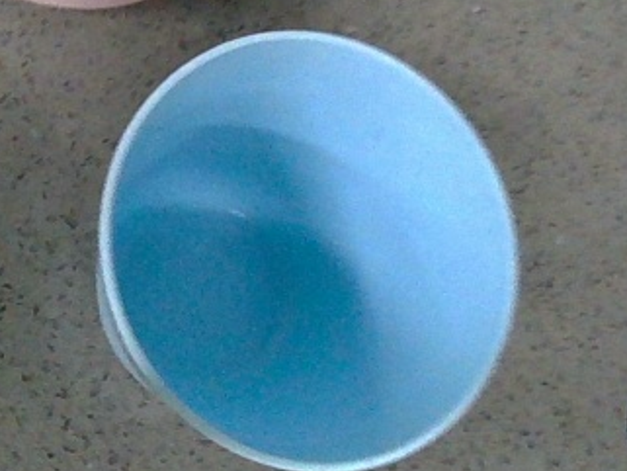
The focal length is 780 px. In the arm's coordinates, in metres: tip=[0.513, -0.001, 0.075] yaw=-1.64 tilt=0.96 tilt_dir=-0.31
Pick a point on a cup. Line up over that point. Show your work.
Cup: at (307, 266)
Spot straight below the gripper: (133, 463)
Gap right in the image ≈ 0.040 m
Gap up in the image ≈ 0.051 m
Image right, in the arm's axes = (cos(yaw), sin(yaw)) = (cos(-1.64), sin(-1.64)) = (-0.069, -0.998)
Image up, in the arm's axes = (-sin(yaw), cos(yaw)) = (0.998, -0.069)
Move = gap right × image right + gap up × image up = 0.040 × (-0.069, -0.998) + 0.051 × (0.998, -0.069) = (0.048, -0.043) m
Target = tip + move = (0.513, -0.001) + (0.048, -0.043) = (0.561, -0.044) m
Length of the move = √(0.048² + (-0.043)²) = 0.064 m
Lined up already (within 0.02 m)? 0.064 ≥ 0.02, so no
